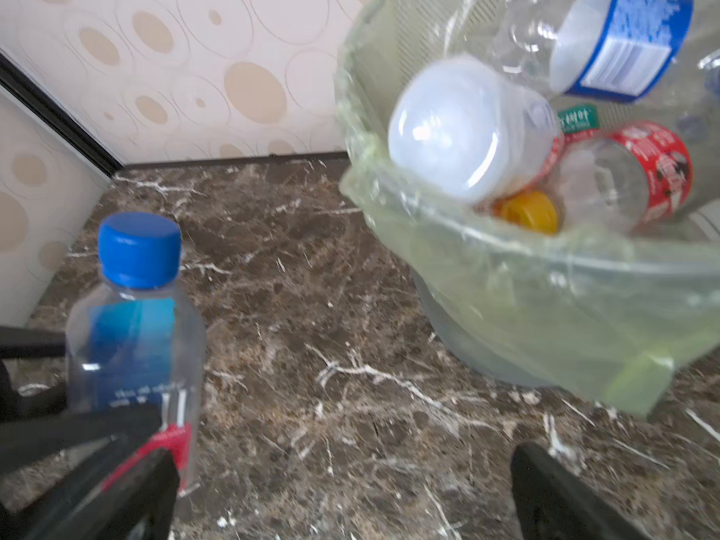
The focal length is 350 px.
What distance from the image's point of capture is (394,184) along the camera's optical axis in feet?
0.488

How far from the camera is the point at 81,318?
0.145 metres

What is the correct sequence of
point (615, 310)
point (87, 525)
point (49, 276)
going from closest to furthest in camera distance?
point (87, 525), point (615, 310), point (49, 276)

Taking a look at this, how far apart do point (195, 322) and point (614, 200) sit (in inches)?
9.32

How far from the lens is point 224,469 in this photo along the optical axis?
0.391m

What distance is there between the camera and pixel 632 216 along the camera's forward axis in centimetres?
20.7

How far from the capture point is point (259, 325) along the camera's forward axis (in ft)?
1.525

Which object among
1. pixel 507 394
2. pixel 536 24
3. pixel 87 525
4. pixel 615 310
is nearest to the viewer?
pixel 87 525

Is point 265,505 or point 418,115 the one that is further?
point 265,505

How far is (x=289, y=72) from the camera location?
1.671 feet

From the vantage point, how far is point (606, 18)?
0.605ft

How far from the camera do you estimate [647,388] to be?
0.539ft

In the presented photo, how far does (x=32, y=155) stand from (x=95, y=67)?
9.06 inches

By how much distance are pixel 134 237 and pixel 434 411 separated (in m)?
0.325

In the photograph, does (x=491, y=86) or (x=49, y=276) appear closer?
(x=491, y=86)

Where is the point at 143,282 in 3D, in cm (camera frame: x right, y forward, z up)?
(-8.9, 13.8, -0.5)

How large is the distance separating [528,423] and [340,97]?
326 millimetres

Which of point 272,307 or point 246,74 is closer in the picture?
point 272,307

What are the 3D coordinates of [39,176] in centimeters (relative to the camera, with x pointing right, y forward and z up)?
(-62.8, 64.4, 17.1)

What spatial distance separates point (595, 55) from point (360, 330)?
321 millimetres

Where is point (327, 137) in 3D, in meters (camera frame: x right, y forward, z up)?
(-0.058, 0.596, 0.215)

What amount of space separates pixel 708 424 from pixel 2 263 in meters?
0.999

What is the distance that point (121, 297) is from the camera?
14.0 centimetres
